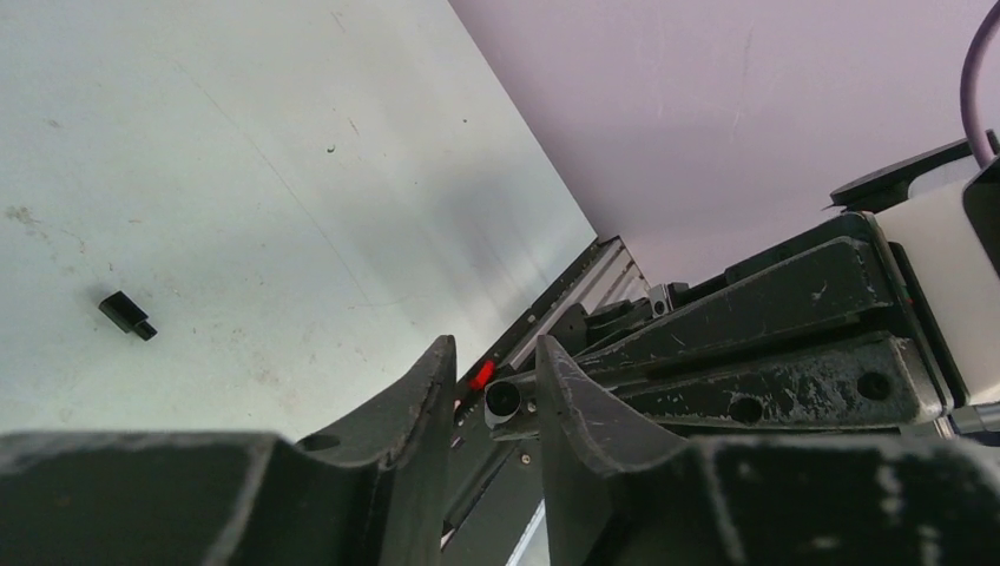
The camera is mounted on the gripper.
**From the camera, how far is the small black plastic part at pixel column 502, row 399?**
about 170 millimeters

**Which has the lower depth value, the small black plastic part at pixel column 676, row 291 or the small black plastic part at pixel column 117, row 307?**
the small black plastic part at pixel column 676, row 291

